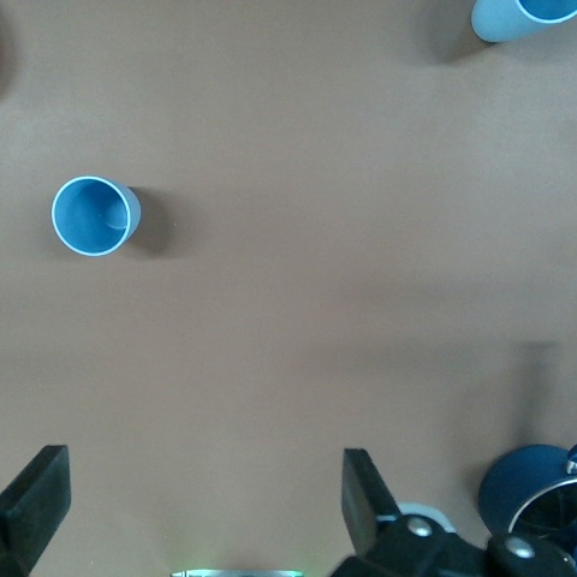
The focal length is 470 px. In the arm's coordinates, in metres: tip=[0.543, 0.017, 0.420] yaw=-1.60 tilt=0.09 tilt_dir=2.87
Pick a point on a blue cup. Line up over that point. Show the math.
Blue cup: at (95, 210)
Spot straight below the gripper: (236, 269)
Offset right in the image ≈ -0.164 m
Offset up in the image ≈ 0.074 m
Image right, in the arm's axes = (cos(yaw), sin(yaw)) = (cos(-1.60), sin(-1.60)) = (-0.029, -1.000)
Image up, in the arm's axes = (-sin(yaw), cos(yaw)) = (1.000, -0.029)
Move = offset right * image right + offset up * image up = -0.164 * (-0.029, -1.000) + 0.074 * (1.000, -0.029) = (0.079, 0.162) m
New position = tip + move = (0.543, 0.017) + (0.079, 0.162) = (0.622, 0.179) m
Distance to move = sqrt(0.079^2 + 0.162^2) = 0.180 m
Lined up already (within 0.02 m)? 0.180 >= 0.02, so no
